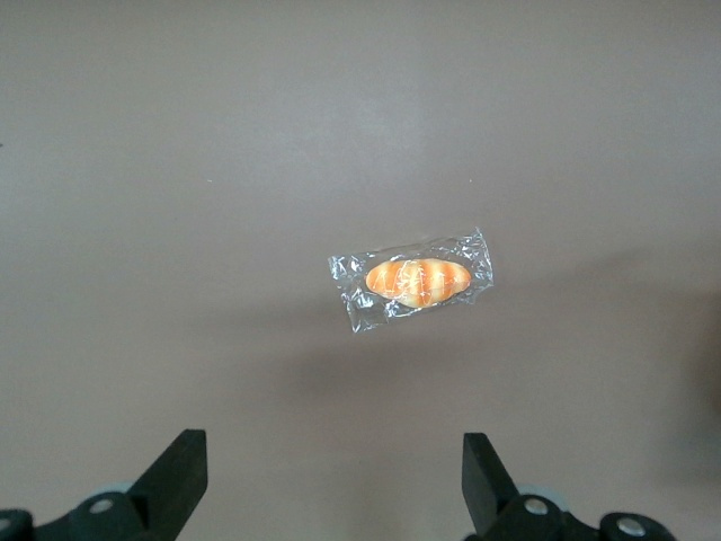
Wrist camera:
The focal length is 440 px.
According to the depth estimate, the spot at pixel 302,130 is 0.539 m from the camera.
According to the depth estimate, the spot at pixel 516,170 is 0.553 m from the camera.
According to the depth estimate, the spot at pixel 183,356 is 0.584 m from the camera.
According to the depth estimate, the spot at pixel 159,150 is 0.539 m from the camera.
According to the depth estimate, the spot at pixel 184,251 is 0.561 m from the camera.
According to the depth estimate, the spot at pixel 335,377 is 0.592 m from the camera.
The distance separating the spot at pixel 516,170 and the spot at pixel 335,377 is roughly 0.359 m.
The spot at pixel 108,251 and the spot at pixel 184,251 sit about 0.097 m from each other.
